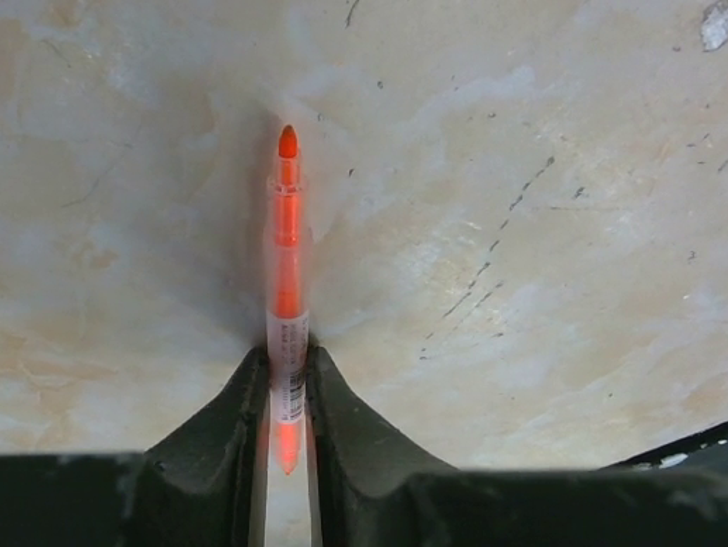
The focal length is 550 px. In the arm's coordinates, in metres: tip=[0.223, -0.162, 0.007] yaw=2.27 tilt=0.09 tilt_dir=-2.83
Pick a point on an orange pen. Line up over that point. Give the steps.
Orange pen: at (286, 227)
Spot straight below the gripper: (289, 356)
Error right in the image ≈ 0.001 m
Error up in the image ≈ 0.050 m
Image right, in the arm's axes = (cos(yaw), sin(yaw)) = (cos(2.27), sin(2.27)) = (-0.644, 0.765)
Image up, in the arm's axes = (-sin(yaw), cos(yaw)) = (-0.765, -0.644)
Move = error right × image right + error up × image up = 0.001 × (-0.644, 0.765) + 0.050 × (-0.765, -0.644) = (-0.039, -0.031) m
New position = tip + move = (0.223, -0.162) + (-0.039, -0.031) = (0.184, -0.193) m
Distance to move = √((-0.039)² + (-0.031)²) = 0.050 m
Lined up before the move (within 0.02 m)? 0.050 ≥ 0.02, so no
